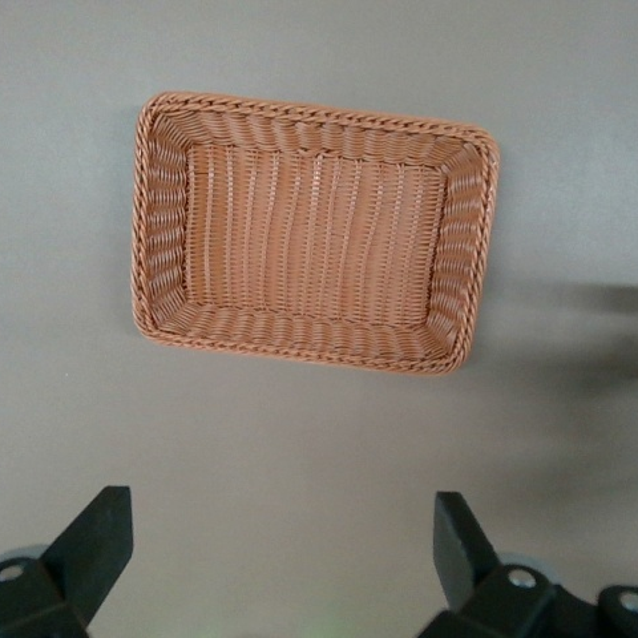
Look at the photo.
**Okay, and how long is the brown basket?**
34.3 centimetres

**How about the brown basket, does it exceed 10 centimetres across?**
yes

